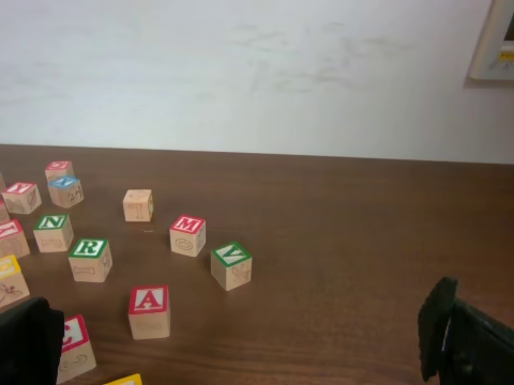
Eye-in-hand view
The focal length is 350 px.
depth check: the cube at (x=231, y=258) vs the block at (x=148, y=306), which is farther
The cube
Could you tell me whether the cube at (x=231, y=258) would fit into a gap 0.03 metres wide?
No
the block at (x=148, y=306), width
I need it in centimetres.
3 centimetres
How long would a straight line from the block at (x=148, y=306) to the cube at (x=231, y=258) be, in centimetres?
9 centimetres
